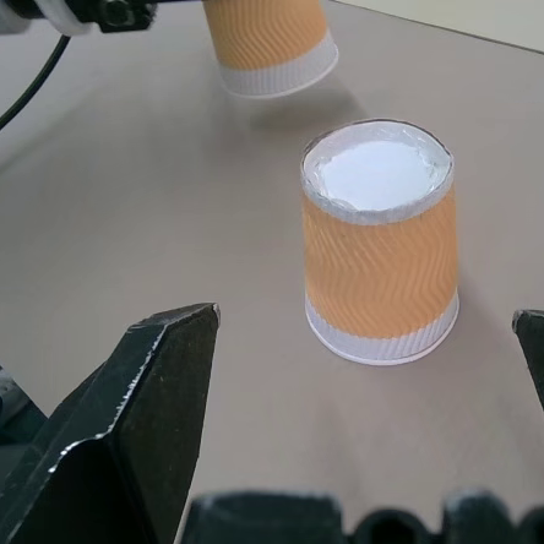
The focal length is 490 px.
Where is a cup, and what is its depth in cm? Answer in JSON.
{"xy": [380, 235], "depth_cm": 17.4}
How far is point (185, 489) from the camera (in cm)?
7.9
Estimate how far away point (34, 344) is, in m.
0.244
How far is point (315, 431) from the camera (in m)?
0.202
